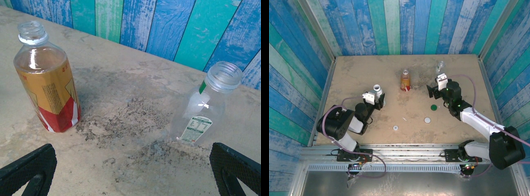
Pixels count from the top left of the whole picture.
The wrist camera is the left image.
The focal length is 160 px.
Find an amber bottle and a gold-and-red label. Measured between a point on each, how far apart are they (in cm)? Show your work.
Amber bottle: pixel (47, 81), depth ≈ 20.6 cm
Gold-and-red label: pixel (57, 102), depth ≈ 23.7 cm
Gap across the image ≈ 2.7 cm
Depth gap = 23.7 − 20.6 = 3.1 cm
Total distance = √(gap across the image² + depth gap²) = √(2.7² + 3.1²) = 4.1 cm
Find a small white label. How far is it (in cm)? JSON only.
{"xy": [195, 128], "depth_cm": 25.9}
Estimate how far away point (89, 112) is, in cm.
33.0
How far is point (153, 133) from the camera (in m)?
0.314
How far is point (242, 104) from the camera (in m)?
0.396
